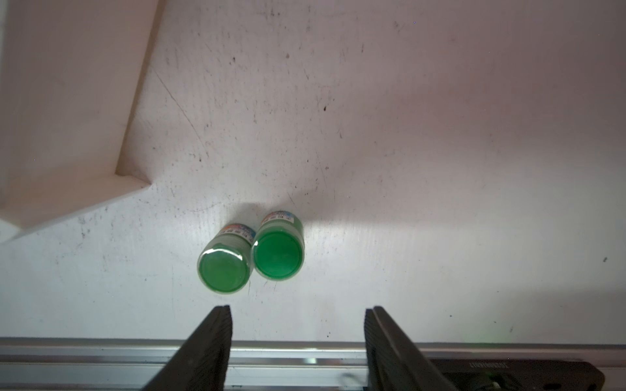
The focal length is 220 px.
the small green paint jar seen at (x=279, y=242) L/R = left
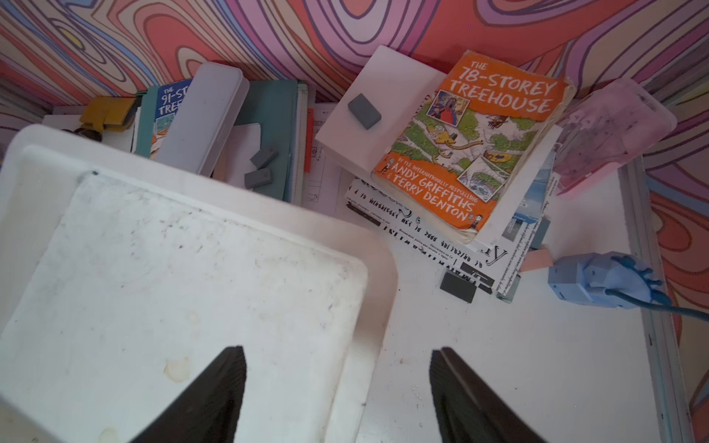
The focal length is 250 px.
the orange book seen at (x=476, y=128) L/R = right
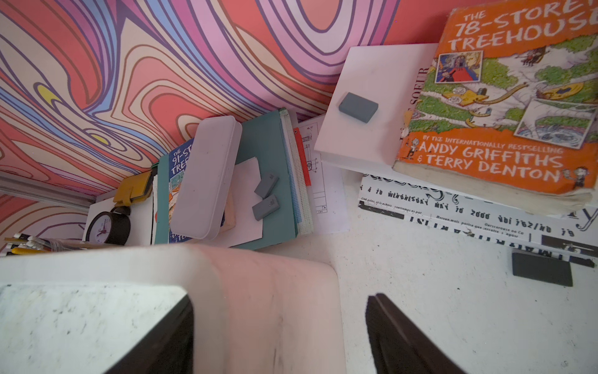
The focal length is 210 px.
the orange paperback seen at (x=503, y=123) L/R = right
